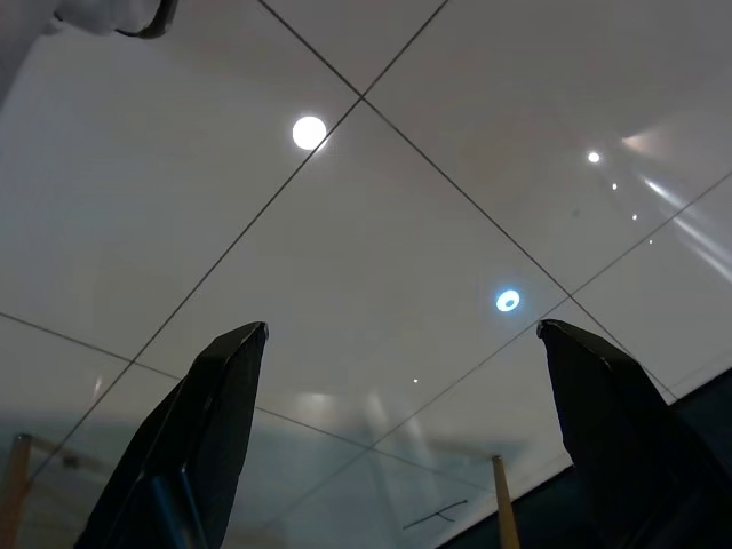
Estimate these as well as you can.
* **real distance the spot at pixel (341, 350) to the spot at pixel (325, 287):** 5.7 inches.
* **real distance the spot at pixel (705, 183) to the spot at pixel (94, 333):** 42.0 inches.
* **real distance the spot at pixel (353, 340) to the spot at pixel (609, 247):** 19.2 inches.
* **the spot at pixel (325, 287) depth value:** 31.2 inches.
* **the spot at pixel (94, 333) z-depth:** 30.6 inches.
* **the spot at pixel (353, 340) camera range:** 33.9 inches.
